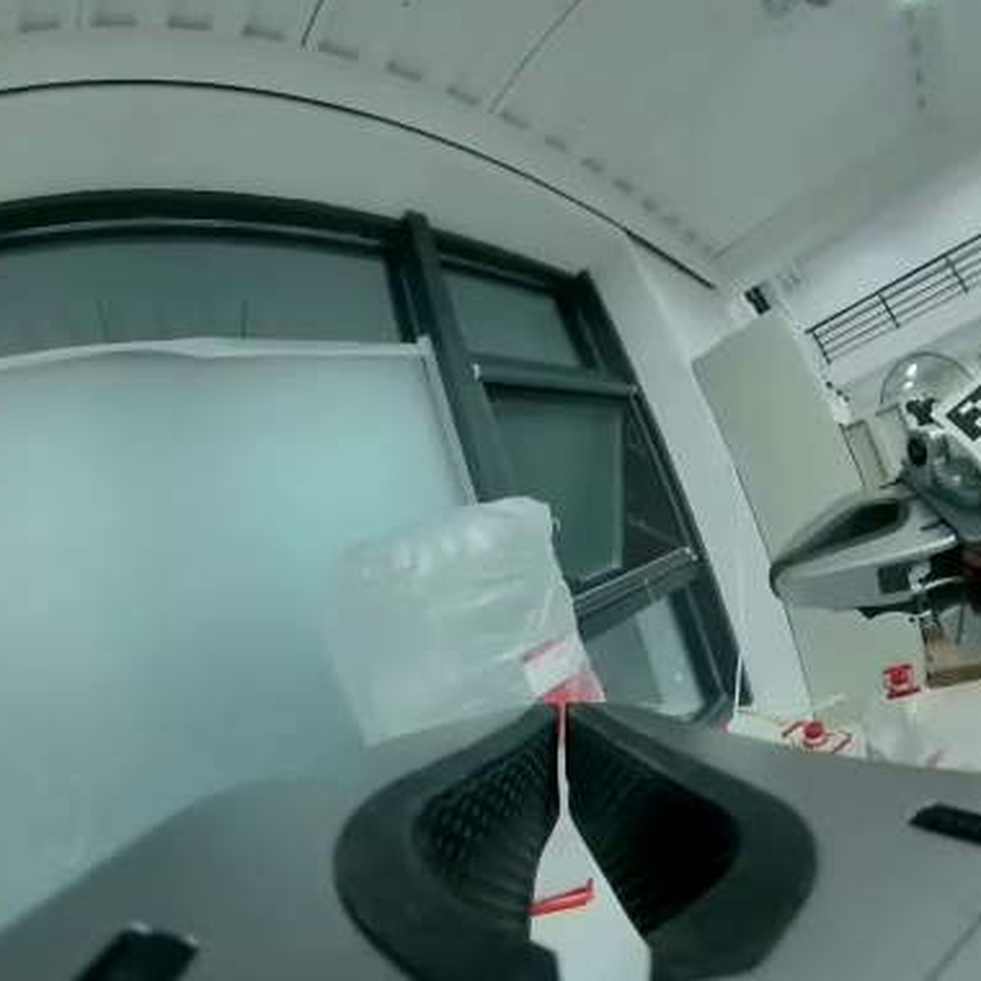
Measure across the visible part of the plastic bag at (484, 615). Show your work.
Physical size ≈ 23.5 cm
Opposite edges: (333, 653), (568, 595)
Size in pixels = √((568 - 333)² + (653 - 595)²) = 242 px
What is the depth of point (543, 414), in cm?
137.7
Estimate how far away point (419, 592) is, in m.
0.313
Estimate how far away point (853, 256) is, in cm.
418.5
